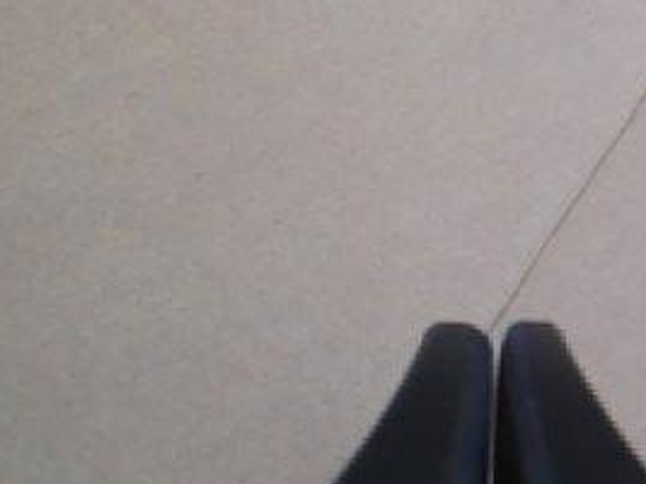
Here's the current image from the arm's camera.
Question: Distance of the surface at x=598, y=95 relative to the surface at x=352, y=143?
Answer: Estimated: 57 mm.

Question: I want to know how far the surface at x=593, y=381 is from the camera.
Answer: The depth is 242 mm.

Question: Given 630 mm, is the surface at x=475, y=136 nearer the camera than that? Answer yes or no.
Answer: yes

Question: Find the distance between the surface at x=485, y=393 and the camera.
Answer: Its depth is about 103 mm.

